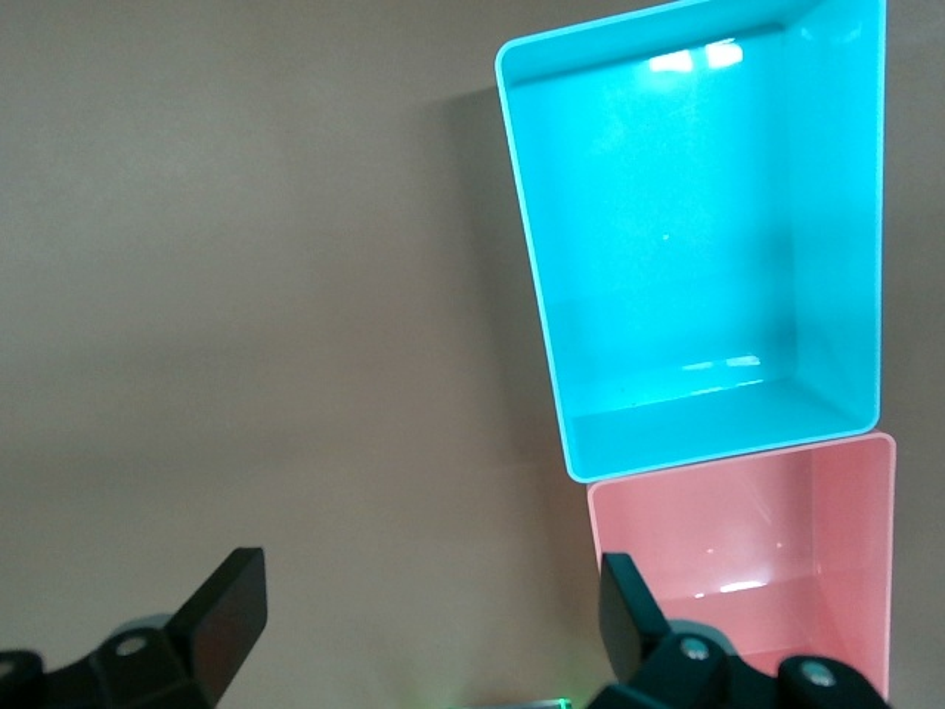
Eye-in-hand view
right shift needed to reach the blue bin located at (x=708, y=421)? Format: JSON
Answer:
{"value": true}
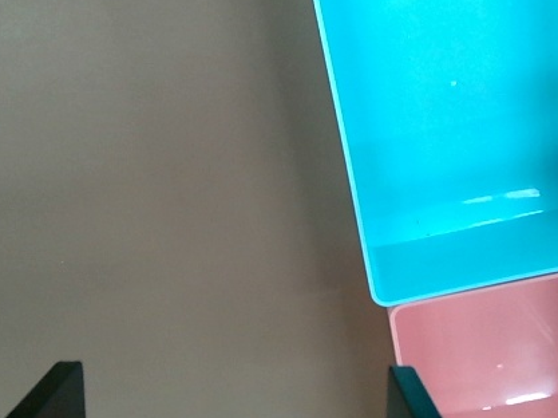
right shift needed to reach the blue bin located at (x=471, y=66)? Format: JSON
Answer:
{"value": true}
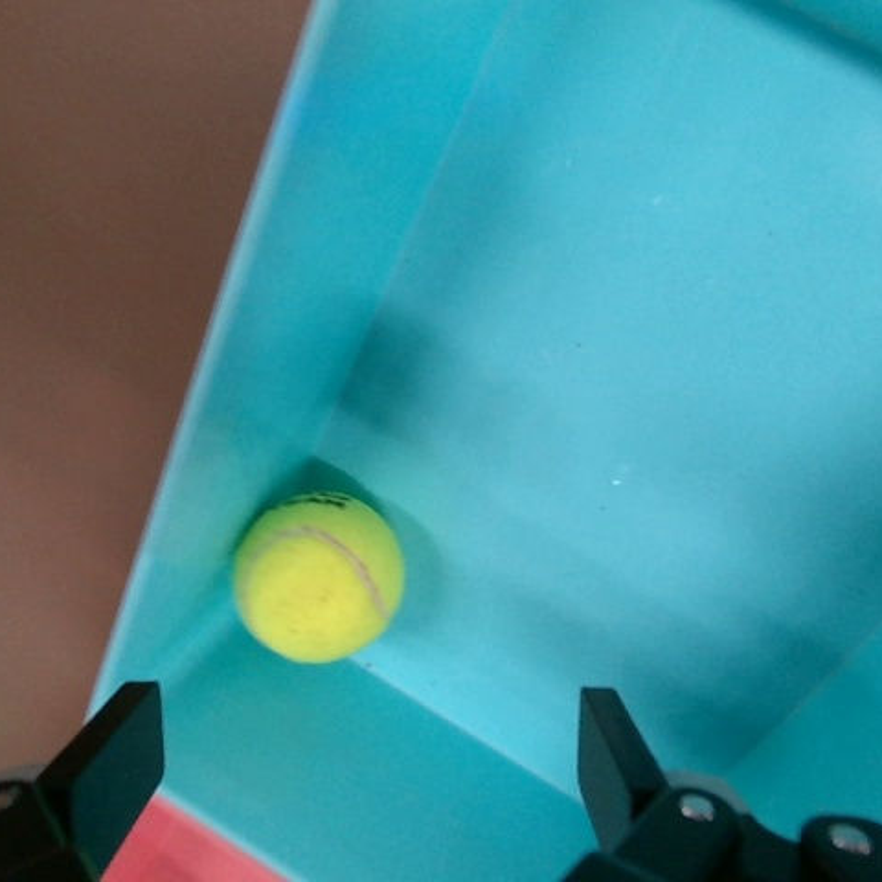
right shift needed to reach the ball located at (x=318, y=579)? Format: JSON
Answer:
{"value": false}
